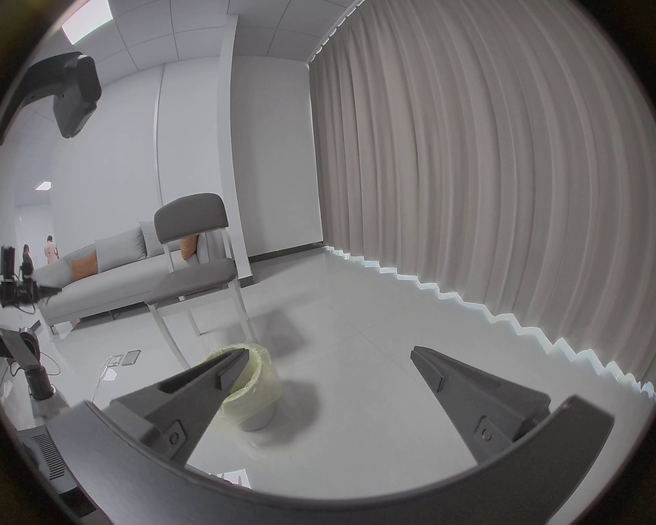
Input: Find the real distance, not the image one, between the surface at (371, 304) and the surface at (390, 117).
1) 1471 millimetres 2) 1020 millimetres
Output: 1
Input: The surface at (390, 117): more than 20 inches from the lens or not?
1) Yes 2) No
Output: 1
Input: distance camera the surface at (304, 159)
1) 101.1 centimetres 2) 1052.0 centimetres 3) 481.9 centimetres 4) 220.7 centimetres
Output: 4
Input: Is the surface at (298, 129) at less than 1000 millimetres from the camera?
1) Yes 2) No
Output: 2
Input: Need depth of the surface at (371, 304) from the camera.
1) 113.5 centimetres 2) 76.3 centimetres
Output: 1
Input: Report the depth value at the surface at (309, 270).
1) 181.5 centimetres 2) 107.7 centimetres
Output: 1
